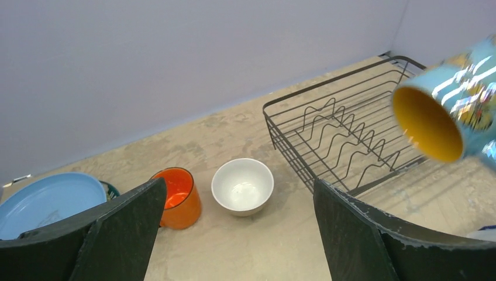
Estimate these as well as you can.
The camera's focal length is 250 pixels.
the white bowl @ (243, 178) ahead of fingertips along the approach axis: 21 cm
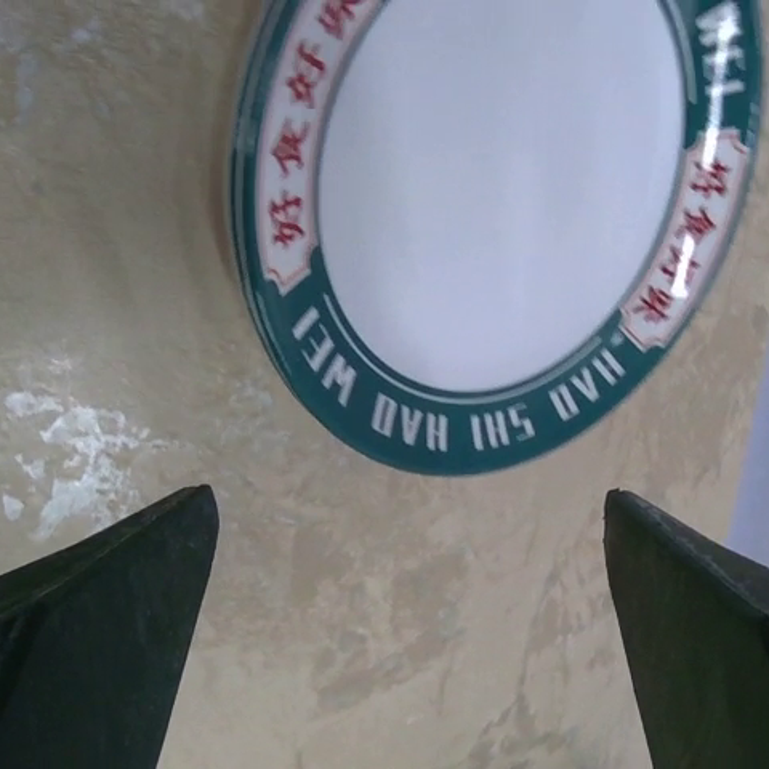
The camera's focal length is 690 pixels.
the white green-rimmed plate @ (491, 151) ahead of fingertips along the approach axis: 12 cm
